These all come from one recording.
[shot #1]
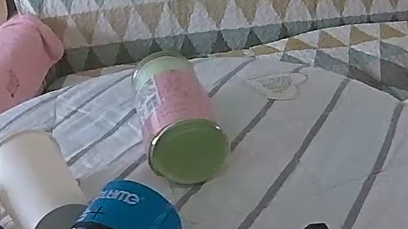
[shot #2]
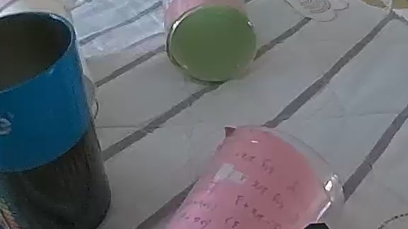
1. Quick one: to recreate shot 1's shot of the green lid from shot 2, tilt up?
yes
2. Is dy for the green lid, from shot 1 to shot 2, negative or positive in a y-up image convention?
positive
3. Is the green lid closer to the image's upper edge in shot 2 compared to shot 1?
yes
